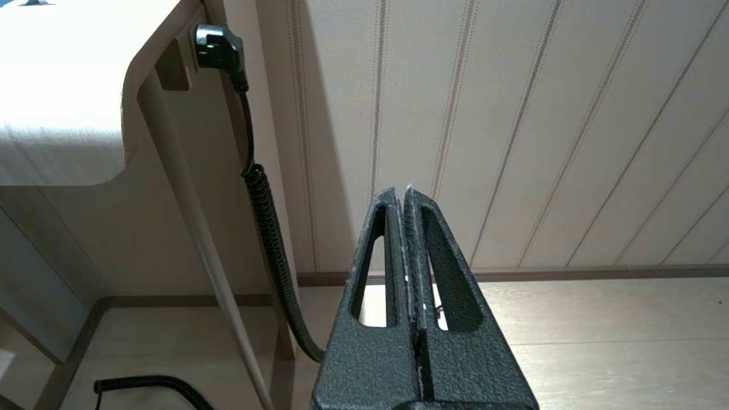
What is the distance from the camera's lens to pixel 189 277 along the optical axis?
1119 mm

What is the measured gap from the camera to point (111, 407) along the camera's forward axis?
97.3 cm

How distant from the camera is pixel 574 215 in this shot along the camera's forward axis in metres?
1.058

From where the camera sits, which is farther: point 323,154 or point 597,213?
point 597,213

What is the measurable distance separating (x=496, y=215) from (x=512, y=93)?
1.179 feet

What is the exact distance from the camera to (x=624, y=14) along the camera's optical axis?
683mm

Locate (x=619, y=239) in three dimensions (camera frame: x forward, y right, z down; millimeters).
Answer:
(1138, 709, 96)

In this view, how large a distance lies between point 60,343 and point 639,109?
4.687 feet

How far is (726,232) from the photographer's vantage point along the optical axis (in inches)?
44.15

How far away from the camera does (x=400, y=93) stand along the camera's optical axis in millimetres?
770

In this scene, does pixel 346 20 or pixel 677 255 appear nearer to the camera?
pixel 346 20

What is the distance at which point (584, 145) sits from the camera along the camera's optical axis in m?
0.887

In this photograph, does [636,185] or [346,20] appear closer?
[346,20]

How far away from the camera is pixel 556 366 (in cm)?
104.0

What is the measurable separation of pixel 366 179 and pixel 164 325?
2.287 feet

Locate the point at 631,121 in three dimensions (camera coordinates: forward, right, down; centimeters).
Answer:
(84.5, 54.9, -17.2)

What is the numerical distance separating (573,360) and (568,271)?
0.277m

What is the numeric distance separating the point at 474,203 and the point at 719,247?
789mm

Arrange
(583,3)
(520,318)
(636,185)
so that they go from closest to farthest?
(583,3) < (636,185) < (520,318)

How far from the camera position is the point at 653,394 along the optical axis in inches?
39.13

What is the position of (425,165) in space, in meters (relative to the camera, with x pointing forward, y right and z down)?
(0.910, 0.134, -0.086)

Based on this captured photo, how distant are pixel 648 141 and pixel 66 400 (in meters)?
1.463

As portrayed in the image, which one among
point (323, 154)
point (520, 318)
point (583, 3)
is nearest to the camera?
point (583, 3)
